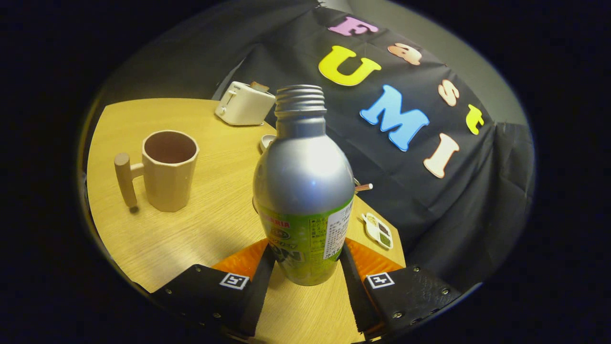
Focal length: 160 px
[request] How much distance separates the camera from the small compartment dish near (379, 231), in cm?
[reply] 43.5 cm
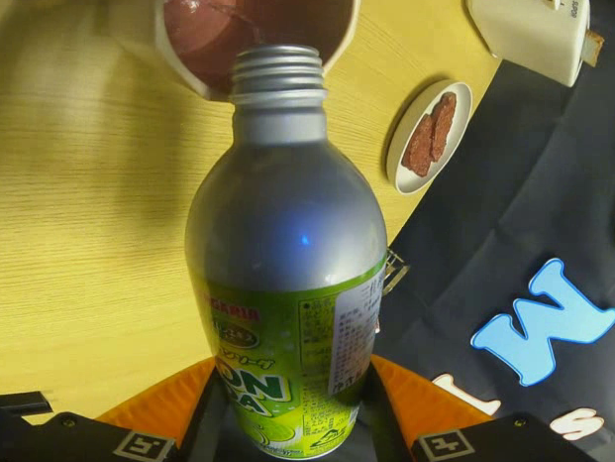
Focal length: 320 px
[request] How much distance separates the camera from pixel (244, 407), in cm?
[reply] 11.0 cm
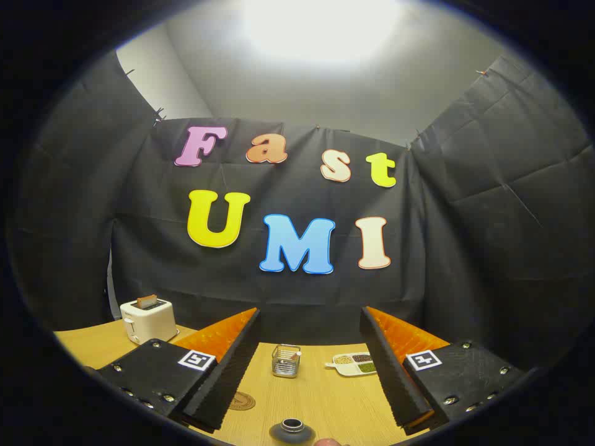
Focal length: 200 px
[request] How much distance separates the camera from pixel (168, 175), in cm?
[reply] 90.3 cm
